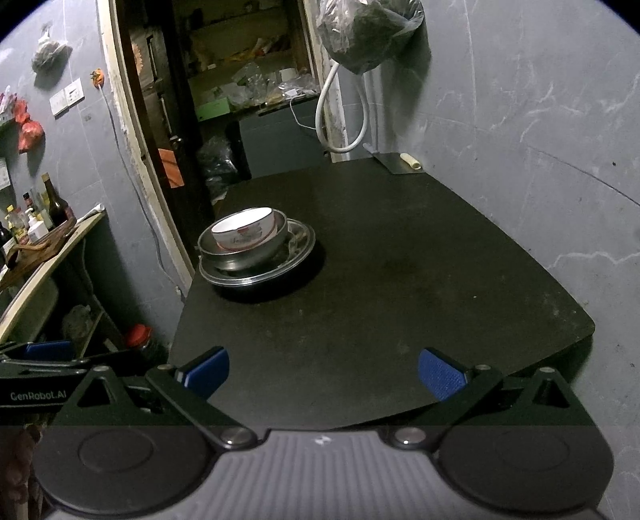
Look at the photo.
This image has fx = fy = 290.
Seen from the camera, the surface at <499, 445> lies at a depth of 1.8 inches.
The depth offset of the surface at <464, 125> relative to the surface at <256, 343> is 4.9 inches.
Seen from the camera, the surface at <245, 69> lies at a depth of 65.6 inches.
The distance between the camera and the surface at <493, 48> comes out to 10.8 inches.
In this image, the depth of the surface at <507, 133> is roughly 13.0 inches.
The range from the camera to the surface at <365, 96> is 32.9 inches.
